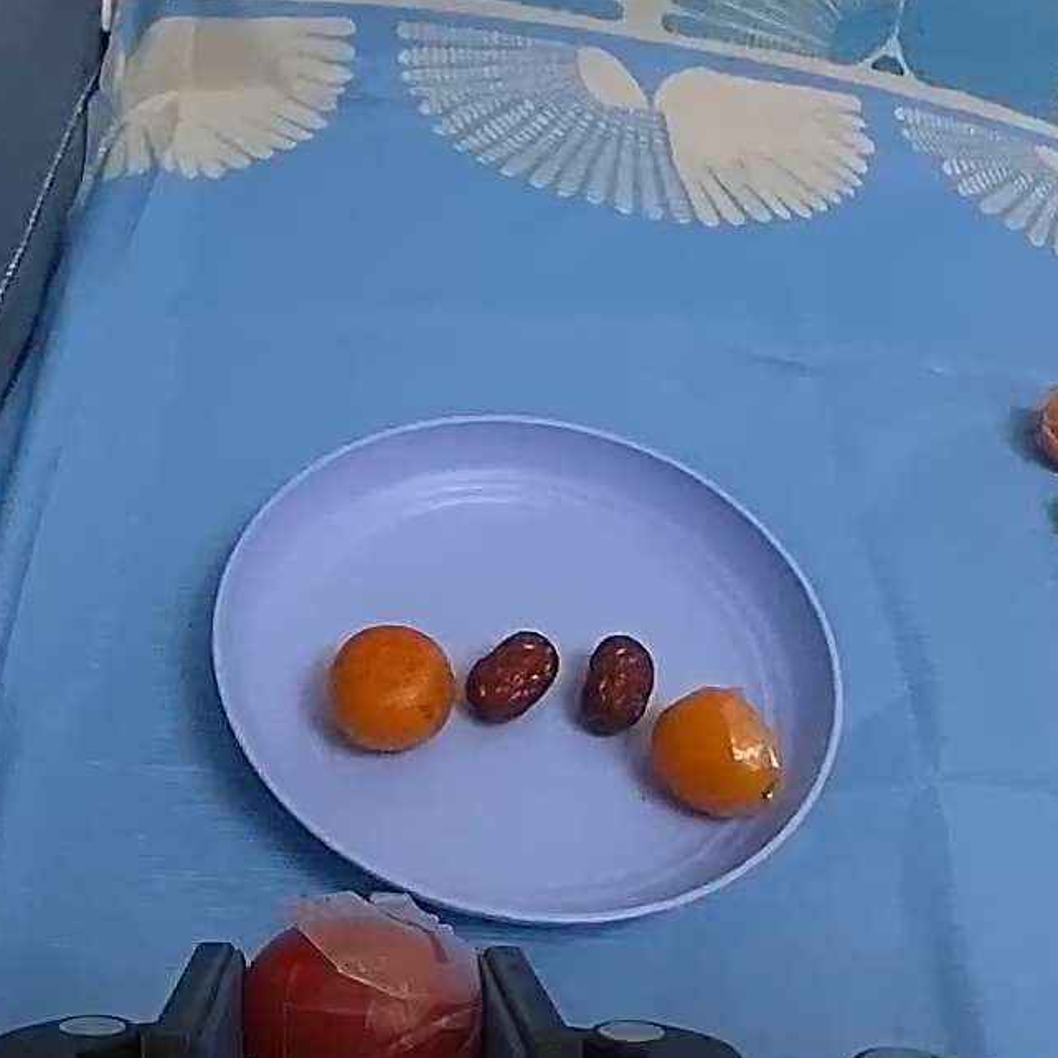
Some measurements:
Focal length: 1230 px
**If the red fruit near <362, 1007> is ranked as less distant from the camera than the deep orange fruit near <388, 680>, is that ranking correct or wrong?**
Correct

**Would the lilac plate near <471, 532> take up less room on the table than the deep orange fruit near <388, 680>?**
No

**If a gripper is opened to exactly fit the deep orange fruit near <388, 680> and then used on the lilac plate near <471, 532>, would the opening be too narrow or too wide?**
Too narrow

